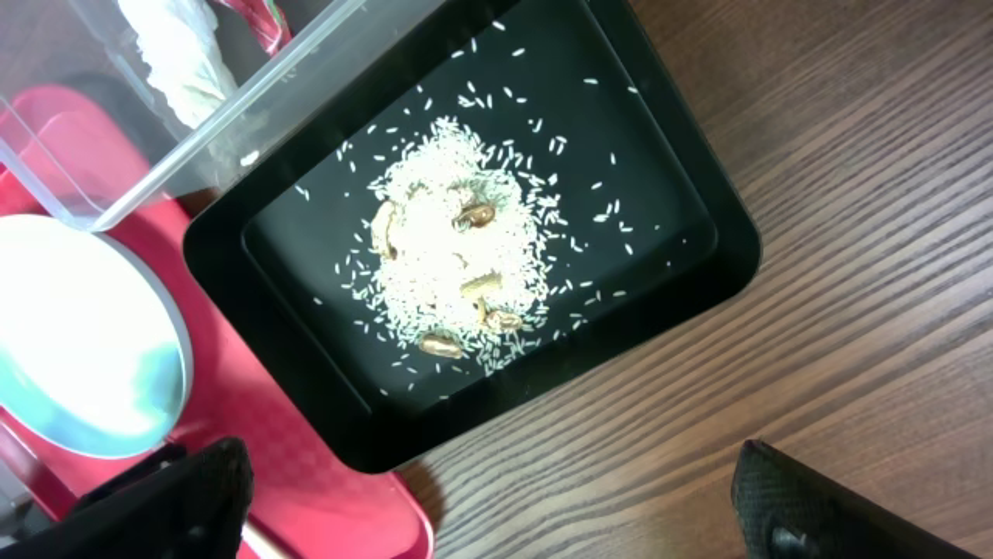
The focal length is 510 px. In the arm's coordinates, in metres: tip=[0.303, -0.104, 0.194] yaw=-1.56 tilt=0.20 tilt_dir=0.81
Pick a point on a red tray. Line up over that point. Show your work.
Red tray: pixel (332, 511)
Going straight down, the gripper lands at: (545, 239)
Gap right in the picture ≈ -0.152 m
Gap up in the picture ≈ -0.215 m
Picture right, in the arm's axes = (cos(yaw), sin(yaw)) = (cos(-1.56), sin(-1.56)) = (0.011, -1.000)
Picture up, in the arm's axes = (-sin(yaw), cos(yaw)) = (1.000, 0.011)
Move = gap right · picture right + gap up · picture up = -0.152 · (0.011, -1.000) + (-0.215) · (1.000, 0.011) = (-0.217, 0.150) m
Goal = tip + move = (0.303, -0.104) + (-0.217, 0.150) = (0.086, 0.046) m
Distance to move = √((-0.217)² + 0.150²) = 0.264 m
Lined up to begin with (within 0.02 m)? 0.264 ≥ 0.02, so no
